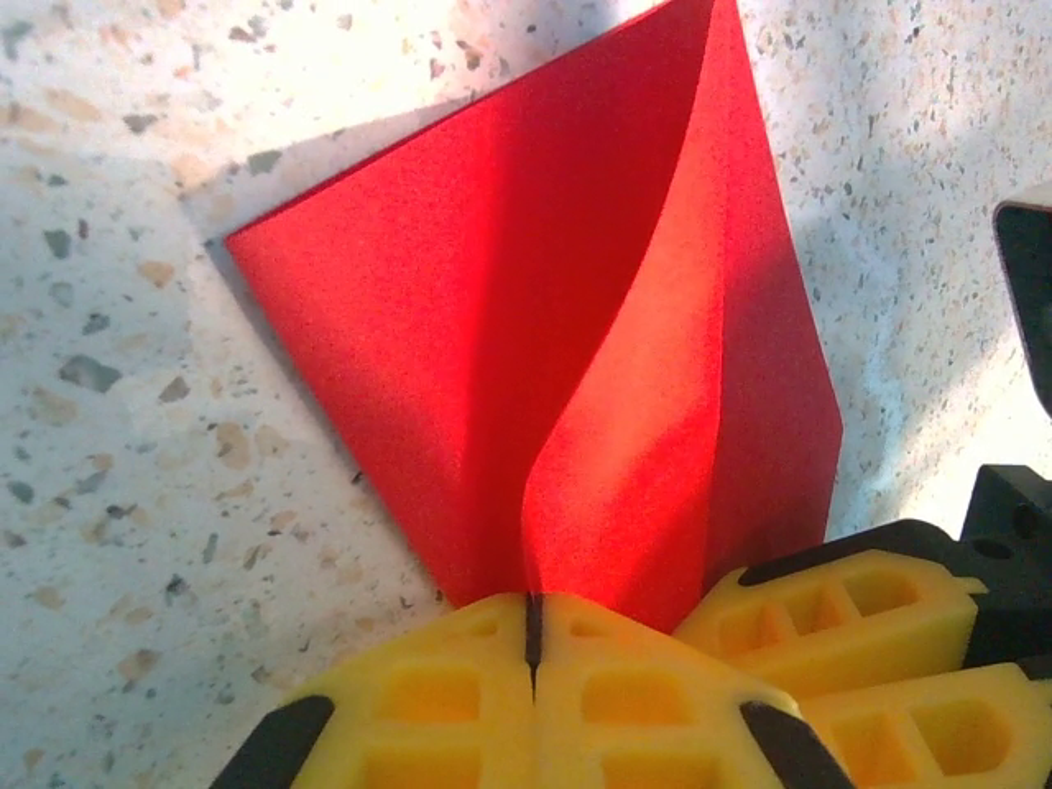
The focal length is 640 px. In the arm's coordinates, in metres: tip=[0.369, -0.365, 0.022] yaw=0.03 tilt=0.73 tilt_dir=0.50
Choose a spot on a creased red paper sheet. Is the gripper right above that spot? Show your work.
Creased red paper sheet: at (543, 313)
Where the gripper would land: (507, 610)
Offset right in the picture: about 0.005 m
Offset up in the picture: about 0.045 m
Picture right, in the arm's axes = (cos(yaw), sin(yaw)) = (cos(0.03), sin(0.03)) = (1.000, 0.030)
Picture up, in the arm's axes = (-sin(yaw), cos(yaw)) = (-0.030, 1.000)
Move = offset right * picture right + offset up * picture up = 0.005 * (1.000, 0.030) + 0.045 * (-0.030, 1.000) = (0.004, 0.045) m
Goal = tip + move = (0.369, -0.365) + (0.004, 0.045) = (0.373, -0.320) m
Distance to move = sqrt(0.004^2 + 0.045^2) = 0.045 m
Lined up (within 0.02 m)? 0.045 >= 0.02, so no
